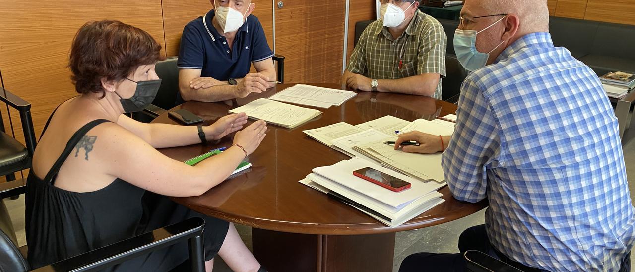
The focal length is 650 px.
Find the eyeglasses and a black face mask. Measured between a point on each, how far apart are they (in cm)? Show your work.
Eyeglasses: at (469, 18), depth ~ 161.6 cm
Black face mask: at (140, 96), depth ~ 156.5 cm
Gap across the image ~ 82.3 cm
Depth gap = 161.6 - 156.5 = 5.1 cm
Distance = sqrt(gap across the image**2 + depth gap**2) = sqrt(82.3**2 + 5.1**2) = 82.5 cm
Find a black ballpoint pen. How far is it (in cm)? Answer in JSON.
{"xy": [403, 144], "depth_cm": 172.2}
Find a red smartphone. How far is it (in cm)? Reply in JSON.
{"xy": [382, 179], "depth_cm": 150.5}
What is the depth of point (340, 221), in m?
1.406
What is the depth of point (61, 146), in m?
1.458
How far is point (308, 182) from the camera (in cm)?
155.7
